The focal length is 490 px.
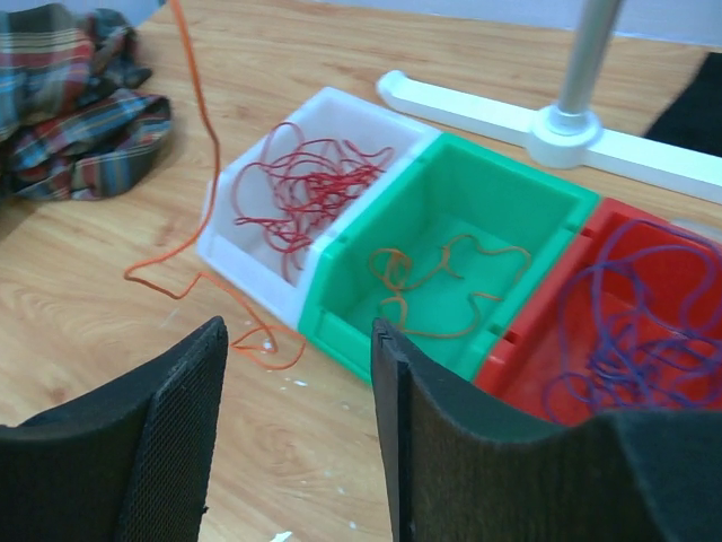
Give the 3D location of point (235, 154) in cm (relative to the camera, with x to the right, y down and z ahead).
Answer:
(-13.5, -12.4, 50.7)

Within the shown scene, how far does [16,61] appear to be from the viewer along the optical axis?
464mm

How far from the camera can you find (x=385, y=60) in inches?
22.41

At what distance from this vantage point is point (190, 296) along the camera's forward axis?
40.7 centimetres

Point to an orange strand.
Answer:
(204, 123)

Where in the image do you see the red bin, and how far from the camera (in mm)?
(524, 382), 335 mm

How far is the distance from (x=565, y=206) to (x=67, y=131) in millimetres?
468

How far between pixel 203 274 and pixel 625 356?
12.86 inches

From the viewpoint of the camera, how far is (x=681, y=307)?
319 mm

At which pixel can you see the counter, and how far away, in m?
[15,339], 0.400 m

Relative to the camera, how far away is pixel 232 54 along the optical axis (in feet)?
2.03

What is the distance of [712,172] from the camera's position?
0.40 m

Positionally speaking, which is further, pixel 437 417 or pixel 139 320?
pixel 139 320

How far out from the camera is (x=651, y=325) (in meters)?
0.34

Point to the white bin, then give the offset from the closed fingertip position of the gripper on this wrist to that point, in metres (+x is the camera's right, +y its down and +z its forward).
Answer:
[245,277], offset (-0.071, -0.014, 0.219)

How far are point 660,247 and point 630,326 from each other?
6.8 cm

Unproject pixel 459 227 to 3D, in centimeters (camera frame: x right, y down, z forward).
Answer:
(8.1, -3.6, 41.3)

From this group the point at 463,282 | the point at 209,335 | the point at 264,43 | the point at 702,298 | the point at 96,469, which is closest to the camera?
the point at 96,469

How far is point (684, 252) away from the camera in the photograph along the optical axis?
30.0 centimetres

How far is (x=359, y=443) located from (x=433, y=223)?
18.9cm

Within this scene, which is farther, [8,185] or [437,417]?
[8,185]

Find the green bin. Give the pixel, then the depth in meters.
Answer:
(336, 298), 0.345 meters
